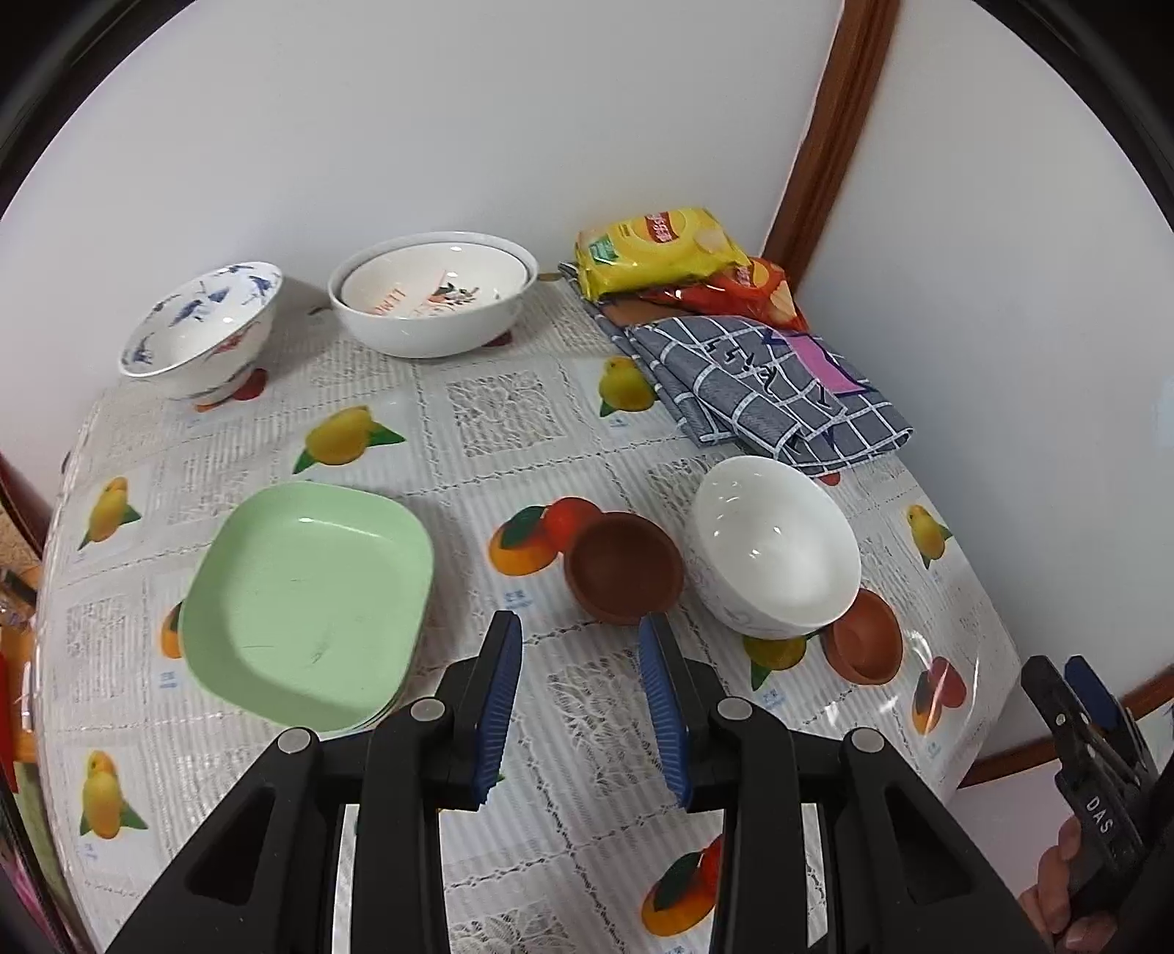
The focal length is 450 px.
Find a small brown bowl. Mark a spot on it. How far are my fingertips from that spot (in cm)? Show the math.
Where the fingertips would meet: pixel (579, 628), depth ~ 13.1 cm
Small brown bowl: pixel (621, 564), depth ~ 27.2 cm
Forward = object depth - fingertip depth = 27.2 - 13.1 = 14.1 cm
Right of the fingertips ~ 2.6 cm
Down from the fingertips ~ -0.2 cm
Distance = sqrt(forward**2 + right**2 + down**2) = sqrt(14.1**2 + 2.6**2 + (-0.2)**2) = 14.3 cm
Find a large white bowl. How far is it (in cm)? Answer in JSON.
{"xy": [430, 293], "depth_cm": 42.0}
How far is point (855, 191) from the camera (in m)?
0.439
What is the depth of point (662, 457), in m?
0.352
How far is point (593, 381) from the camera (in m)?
0.386
